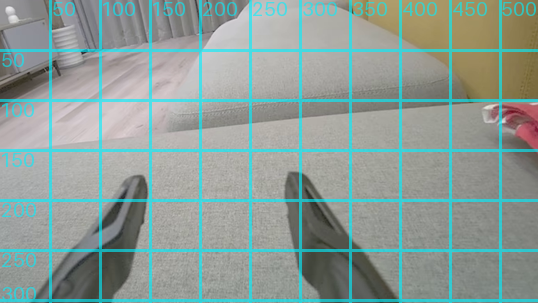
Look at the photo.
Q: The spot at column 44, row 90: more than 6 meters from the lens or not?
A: no
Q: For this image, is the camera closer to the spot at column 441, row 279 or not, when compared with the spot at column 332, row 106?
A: yes
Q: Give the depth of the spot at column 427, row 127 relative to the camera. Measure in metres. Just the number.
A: 0.386
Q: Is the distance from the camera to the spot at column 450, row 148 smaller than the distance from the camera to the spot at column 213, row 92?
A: yes
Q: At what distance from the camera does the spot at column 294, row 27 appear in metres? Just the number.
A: 1.080
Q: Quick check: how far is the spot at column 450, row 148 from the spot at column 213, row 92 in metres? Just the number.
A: 0.453
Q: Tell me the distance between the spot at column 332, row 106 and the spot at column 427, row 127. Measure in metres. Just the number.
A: 0.267
